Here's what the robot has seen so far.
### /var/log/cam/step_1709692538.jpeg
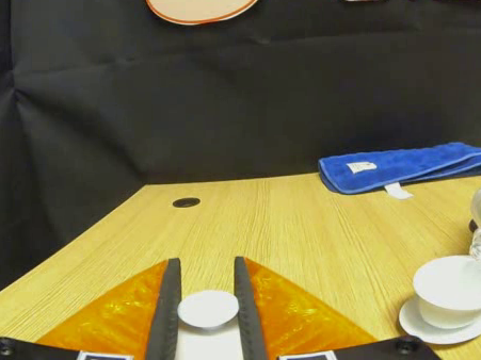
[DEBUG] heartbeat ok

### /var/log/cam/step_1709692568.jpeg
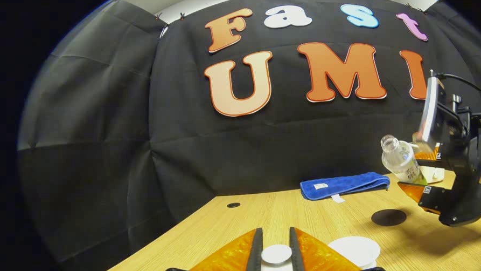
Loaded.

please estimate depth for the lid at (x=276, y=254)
89mm
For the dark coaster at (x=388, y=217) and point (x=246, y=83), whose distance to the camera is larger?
point (x=246, y=83)
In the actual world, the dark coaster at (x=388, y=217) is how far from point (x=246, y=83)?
768mm
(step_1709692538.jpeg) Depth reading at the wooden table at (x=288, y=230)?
533mm
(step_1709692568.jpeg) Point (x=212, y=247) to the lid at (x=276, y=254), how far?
335mm
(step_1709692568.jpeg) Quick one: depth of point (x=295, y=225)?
393mm
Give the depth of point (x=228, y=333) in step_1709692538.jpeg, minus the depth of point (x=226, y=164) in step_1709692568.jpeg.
-668mm
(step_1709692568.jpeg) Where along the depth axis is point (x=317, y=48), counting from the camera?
620mm
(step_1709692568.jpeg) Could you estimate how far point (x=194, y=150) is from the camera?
800mm
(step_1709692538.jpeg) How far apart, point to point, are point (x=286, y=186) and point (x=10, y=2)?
809mm
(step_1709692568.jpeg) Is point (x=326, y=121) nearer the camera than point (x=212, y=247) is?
no
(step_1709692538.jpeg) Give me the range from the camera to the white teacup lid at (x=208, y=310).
117mm
